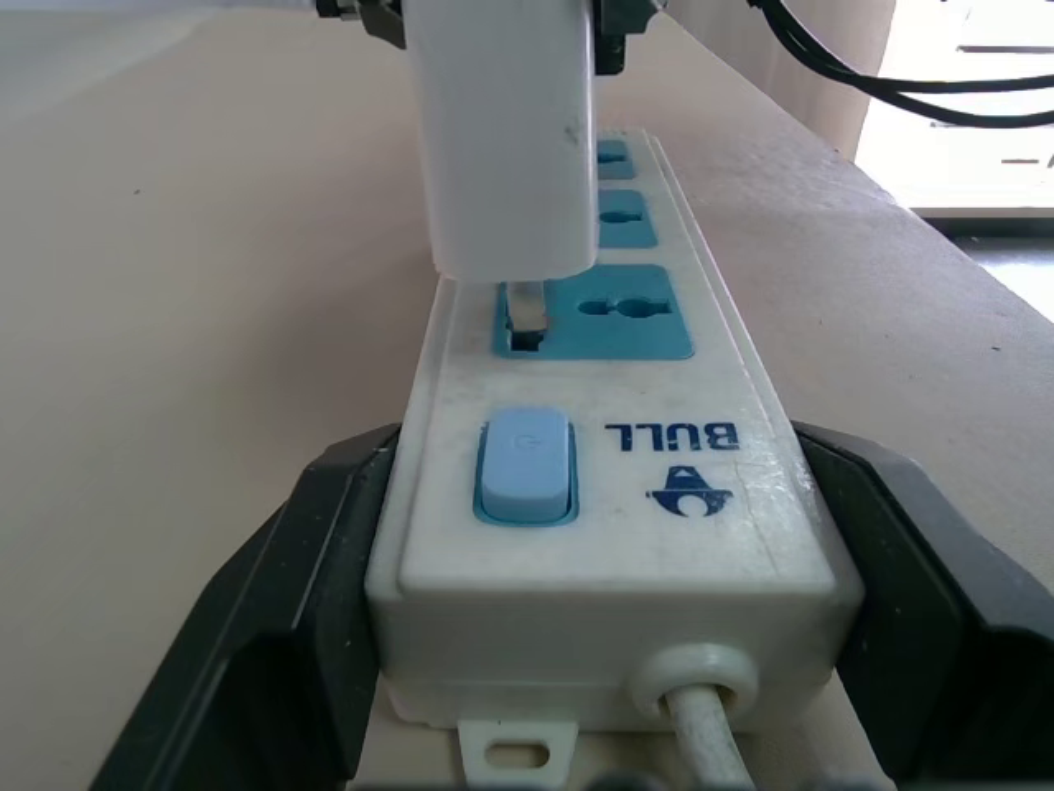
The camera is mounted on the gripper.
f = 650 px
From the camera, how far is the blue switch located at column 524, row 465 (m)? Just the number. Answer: 0.082
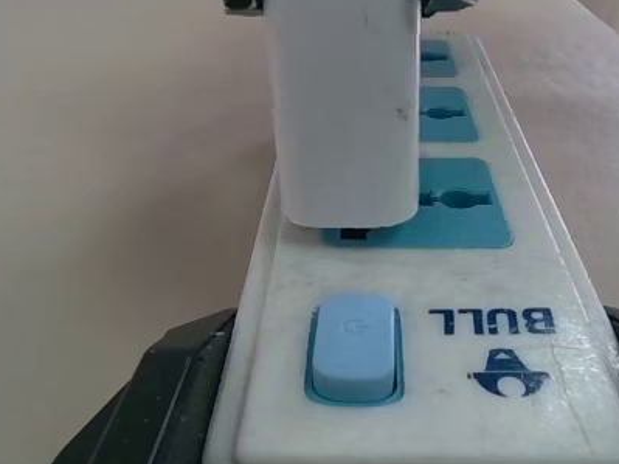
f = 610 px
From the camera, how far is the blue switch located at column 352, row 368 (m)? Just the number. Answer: 0.080
